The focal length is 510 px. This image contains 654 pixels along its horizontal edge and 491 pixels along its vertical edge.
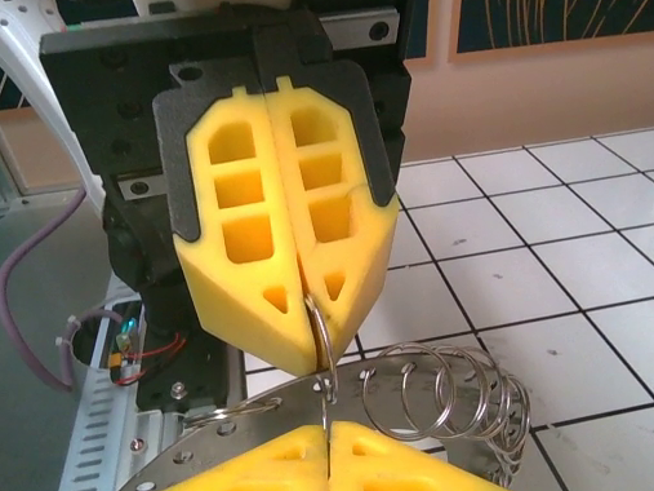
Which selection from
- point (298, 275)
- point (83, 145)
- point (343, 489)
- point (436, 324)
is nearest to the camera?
point (343, 489)

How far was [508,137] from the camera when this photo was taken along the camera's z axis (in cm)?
76.6

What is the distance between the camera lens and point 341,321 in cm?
10.8

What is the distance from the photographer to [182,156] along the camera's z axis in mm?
116

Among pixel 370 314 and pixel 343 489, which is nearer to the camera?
pixel 343 489

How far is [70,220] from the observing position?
623 mm

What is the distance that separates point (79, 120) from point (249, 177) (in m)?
0.056

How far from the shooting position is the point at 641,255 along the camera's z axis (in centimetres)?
50.6

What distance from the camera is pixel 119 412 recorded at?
15.34 inches

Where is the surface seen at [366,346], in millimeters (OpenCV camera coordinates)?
(34, 86, 433)

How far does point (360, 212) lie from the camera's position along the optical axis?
0.382ft

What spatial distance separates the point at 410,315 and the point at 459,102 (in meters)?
0.393

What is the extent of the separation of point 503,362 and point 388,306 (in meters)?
0.111

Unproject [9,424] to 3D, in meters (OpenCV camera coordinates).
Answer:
(-0.250, 0.141, 0.388)

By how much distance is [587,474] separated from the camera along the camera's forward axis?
33.1 cm

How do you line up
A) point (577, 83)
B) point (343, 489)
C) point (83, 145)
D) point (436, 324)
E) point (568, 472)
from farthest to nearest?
1. point (577, 83)
2. point (436, 324)
3. point (568, 472)
4. point (83, 145)
5. point (343, 489)

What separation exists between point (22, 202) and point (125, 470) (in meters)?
0.464

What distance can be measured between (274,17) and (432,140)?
0.638 m

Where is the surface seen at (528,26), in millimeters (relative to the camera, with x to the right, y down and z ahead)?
(267, -290, 689)

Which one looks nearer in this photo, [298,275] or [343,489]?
[343,489]

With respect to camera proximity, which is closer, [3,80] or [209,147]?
[209,147]

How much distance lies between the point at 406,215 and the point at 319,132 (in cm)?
47.0

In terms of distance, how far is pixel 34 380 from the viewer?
0.422 metres
